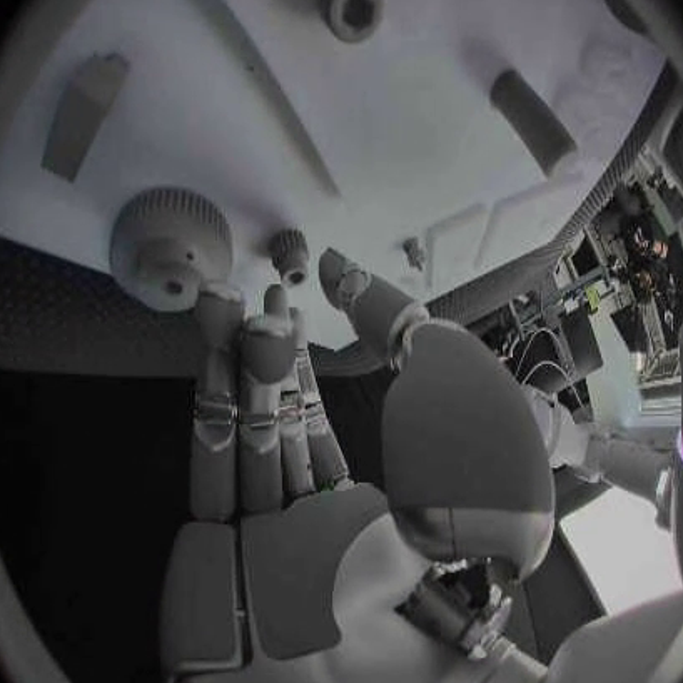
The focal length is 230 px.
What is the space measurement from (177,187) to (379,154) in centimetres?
9.0

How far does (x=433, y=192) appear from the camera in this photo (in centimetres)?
12.5

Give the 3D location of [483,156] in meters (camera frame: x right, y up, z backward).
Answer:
(0.083, 0.091, -0.102)

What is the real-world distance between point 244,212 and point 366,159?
0.06 meters

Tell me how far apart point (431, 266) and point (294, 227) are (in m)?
0.14

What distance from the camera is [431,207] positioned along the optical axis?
13.8cm

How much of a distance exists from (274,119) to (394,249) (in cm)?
12.5

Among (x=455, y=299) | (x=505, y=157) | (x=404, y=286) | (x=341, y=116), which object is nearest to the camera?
(x=341, y=116)

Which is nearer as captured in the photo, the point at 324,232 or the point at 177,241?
the point at 177,241

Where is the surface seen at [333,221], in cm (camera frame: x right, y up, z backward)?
(-0.5, 5.6, -12.6)

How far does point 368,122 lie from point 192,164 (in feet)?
0.23

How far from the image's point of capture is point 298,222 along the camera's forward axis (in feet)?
0.39

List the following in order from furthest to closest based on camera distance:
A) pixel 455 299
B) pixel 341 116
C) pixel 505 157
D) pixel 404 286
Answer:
pixel 455 299 > pixel 404 286 > pixel 505 157 > pixel 341 116

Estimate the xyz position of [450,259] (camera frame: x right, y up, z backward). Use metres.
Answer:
(0.104, 0.065, -0.199)

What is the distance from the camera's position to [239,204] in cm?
9.4

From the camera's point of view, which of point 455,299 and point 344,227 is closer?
point 344,227

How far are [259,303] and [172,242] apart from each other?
0.317 feet

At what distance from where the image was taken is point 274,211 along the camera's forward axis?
4.16 inches

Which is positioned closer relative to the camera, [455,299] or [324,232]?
[324,232]

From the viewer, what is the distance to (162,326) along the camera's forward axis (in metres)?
0.15

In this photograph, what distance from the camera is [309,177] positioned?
96 millimetres

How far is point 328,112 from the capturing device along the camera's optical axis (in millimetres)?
69

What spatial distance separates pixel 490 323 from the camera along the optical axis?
137.1cm
